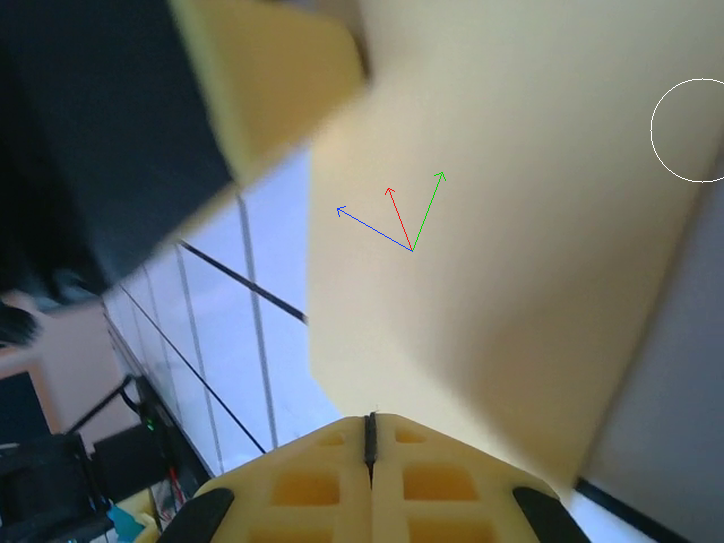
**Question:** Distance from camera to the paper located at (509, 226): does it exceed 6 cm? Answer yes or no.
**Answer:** Yes

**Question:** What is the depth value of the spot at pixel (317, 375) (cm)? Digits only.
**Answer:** 16.4

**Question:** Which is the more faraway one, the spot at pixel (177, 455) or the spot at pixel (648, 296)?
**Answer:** spot at pixel (177, 455)

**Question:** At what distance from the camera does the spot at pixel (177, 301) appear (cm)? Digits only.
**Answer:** 29.9

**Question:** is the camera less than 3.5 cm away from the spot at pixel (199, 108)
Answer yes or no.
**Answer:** No

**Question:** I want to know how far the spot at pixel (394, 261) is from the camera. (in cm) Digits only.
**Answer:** 11.4

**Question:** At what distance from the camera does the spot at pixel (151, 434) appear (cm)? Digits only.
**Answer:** 43.2

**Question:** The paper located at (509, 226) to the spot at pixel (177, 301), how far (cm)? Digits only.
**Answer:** 26.5

